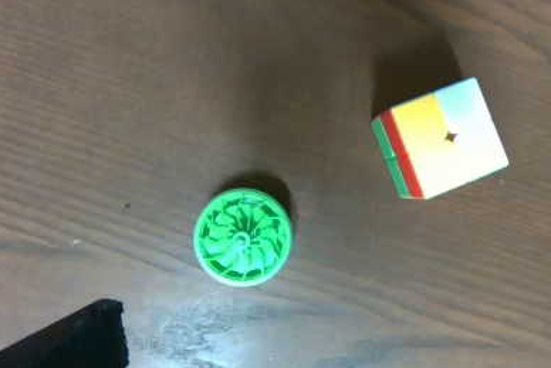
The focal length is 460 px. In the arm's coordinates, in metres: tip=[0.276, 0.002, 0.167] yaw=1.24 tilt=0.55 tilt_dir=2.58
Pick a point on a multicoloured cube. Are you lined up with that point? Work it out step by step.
Multicoloured cube: at (438, 138)
Spot straight below the gripper: (293, 243)
Gap right in the image ≈ 0.069 m
Gap up in the image ≈ 0.057 m
Image right, in the arm's axes = (cos(yaw), sin(yaw)) = (cos(1.24), sin(1.24)) = (0.325, 0.946)
Image up, in the arm's axes = (-sin(yaw), cos(yaw)) = (-0.946, 0.325)
Move = gap right × image right + gap up × image up = 0.069 × (0.325, 0.946) + 0.057 × (-0.946, 0.325) = (-0.031, 0.084) m
Target = tip + move = (0.276, 0.002) + (-0.031, 0.084) = (0.245, 0.086) m
Distance to move = √((-0.031)² + 0.084²) = 0.090 m
Lined up (within 0.02 m)? 0.090 ≥ 0.02, so no
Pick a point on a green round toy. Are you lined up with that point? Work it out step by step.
Green round toy: at (242, 232)
Spot straight below the gripper: (293, 243)
Gap right in the image ≈ -0.027 m
Gap up in the image ≈ 0.009 m
Image right, in the arm's axes = (cos(yaw), sin(yaw)) = (cos(1.24), sin(1.24)) = (0.325, 0.946)
Image up, in the arm's axes = (-sin(yaw), cos(yaw)) = (-0.946, 0.325)
Move = gap right × image right + gap up × image up = -0.027 × (0.325, 0.946) + 0.009 × (-0.946, 0.325) = (-0.017, -0.023) m
Target = tip + move = (0.276, 0.002) + (-0.017, -0.023) = (0.259, -0.021) m
Distance to move = √((-0.017)² + (-0.023)²) = 0.029 m
Lined up (within 0.02 m)? 0.029 ≥ 0.02, so no
